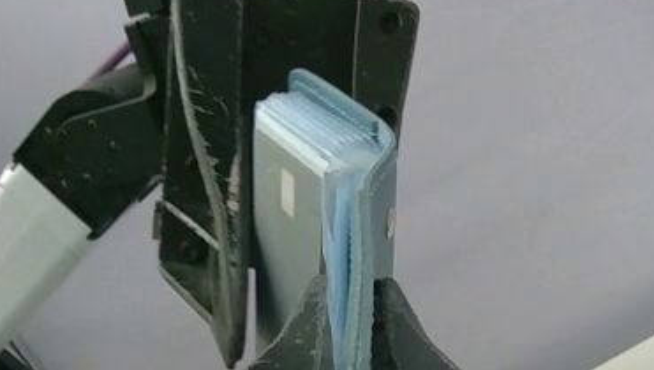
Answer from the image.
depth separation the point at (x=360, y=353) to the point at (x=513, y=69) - 61 cm.
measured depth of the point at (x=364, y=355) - 10 cm.
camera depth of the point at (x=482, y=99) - 72 cm.
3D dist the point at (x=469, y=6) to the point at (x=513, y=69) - 7 cm.
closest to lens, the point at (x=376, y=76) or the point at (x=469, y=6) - The point at (x=376, y=76).
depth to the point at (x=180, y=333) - 77 cm.
